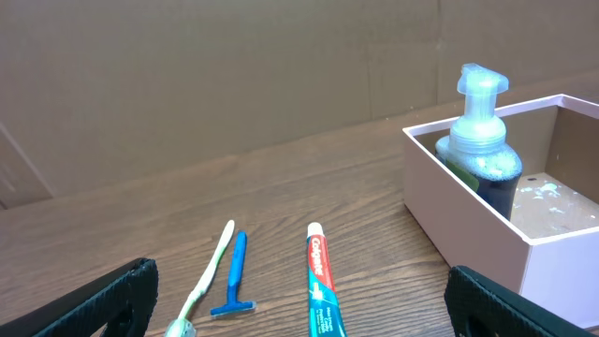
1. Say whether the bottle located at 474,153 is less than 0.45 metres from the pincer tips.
yep
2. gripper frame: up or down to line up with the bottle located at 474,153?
down
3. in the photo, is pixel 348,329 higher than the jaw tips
nope
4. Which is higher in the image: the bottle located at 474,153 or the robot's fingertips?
the bottle located at 474,153
